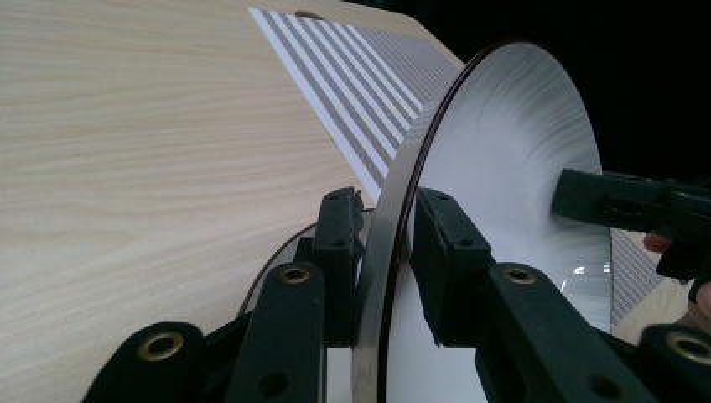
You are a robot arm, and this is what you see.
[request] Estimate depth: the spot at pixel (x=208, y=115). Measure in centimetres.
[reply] 27.1 cm
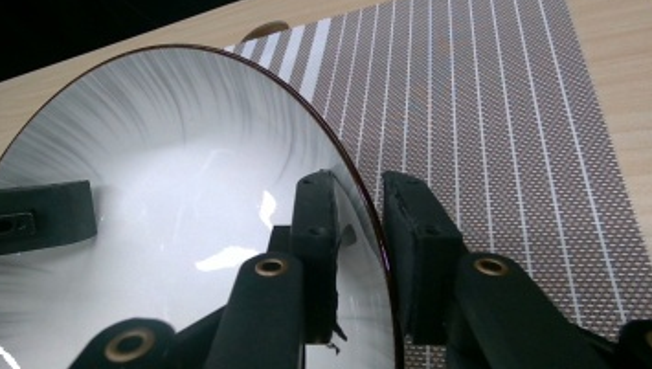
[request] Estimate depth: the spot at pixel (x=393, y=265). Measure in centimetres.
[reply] 8.6 cm
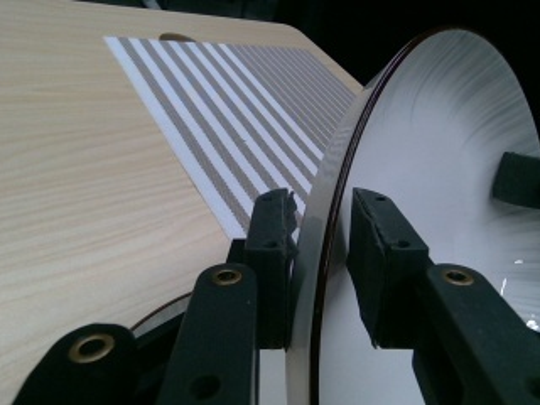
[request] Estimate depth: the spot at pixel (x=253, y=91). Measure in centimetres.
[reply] 42.0 cm
